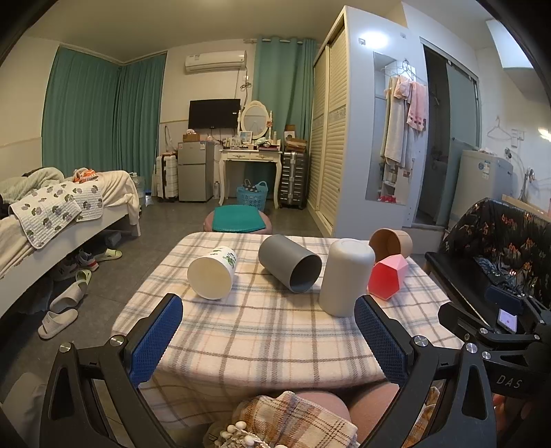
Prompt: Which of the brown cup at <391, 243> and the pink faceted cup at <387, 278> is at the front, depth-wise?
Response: It looks like the pink faceted cup is nearer.

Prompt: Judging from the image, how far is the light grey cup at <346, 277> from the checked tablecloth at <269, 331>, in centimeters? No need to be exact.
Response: Straight line: 12 cm.

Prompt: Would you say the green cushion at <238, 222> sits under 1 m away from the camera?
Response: Yes.

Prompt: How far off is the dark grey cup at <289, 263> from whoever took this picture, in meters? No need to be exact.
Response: About 0.32 m.

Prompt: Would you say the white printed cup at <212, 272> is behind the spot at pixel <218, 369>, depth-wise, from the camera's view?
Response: Yes.

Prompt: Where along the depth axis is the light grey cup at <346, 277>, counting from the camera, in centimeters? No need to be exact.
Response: Roughly 27 cm from the viewpoint.

